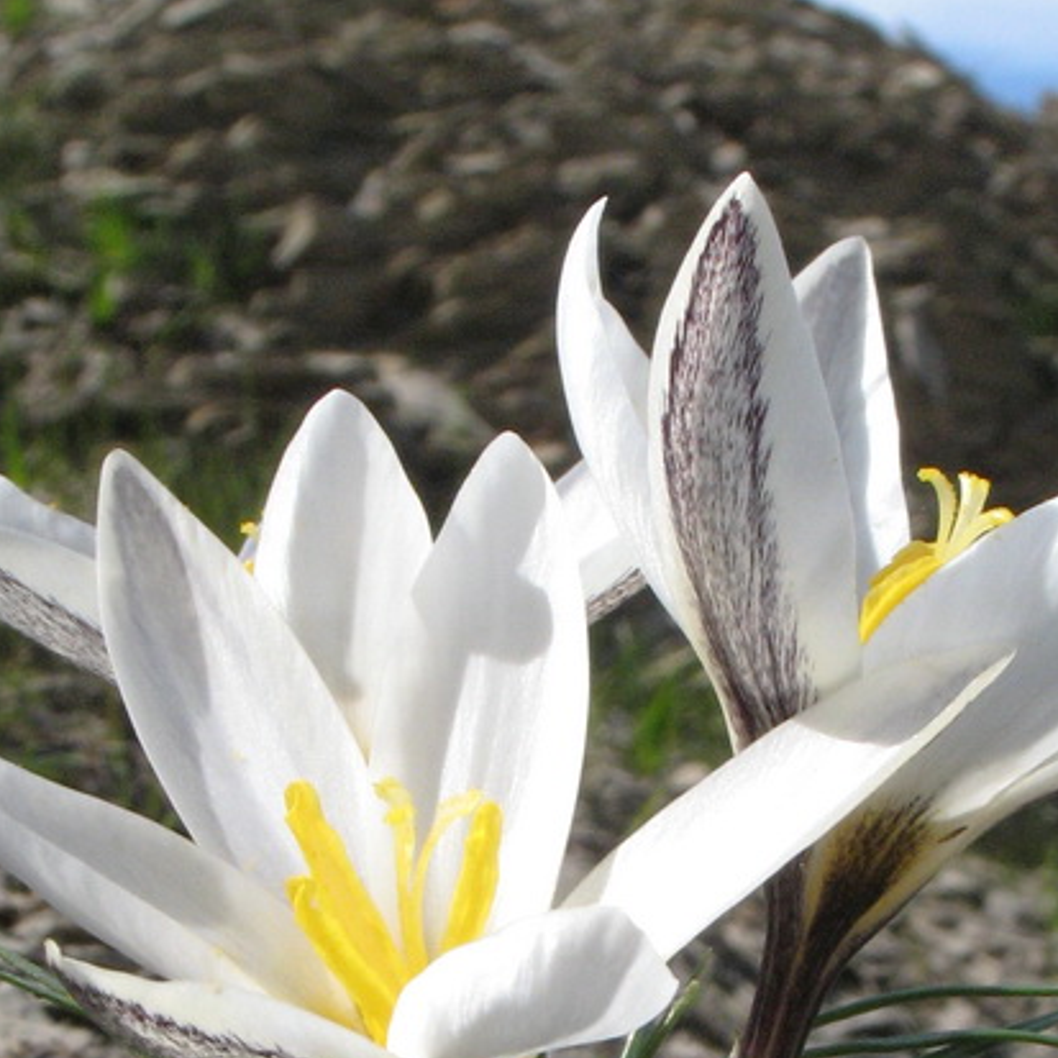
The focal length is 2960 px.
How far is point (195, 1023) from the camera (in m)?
0.153
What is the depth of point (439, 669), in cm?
18.0
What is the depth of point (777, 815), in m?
0.157
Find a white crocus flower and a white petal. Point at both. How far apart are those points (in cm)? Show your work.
White crocus flower: pixel (382, 790), depth ≈ 17.6 cm
White petal: pixel (751, 477), depth ≈ 16.3 cm
Gap across the image ≈ 2.7 cm
Depth gap = 17.6 − 16.3 = 1.3 cm
Total distance = √(gap across the image² + depth gap²) = √(2.7² + 1.3²) = 3.0 cm
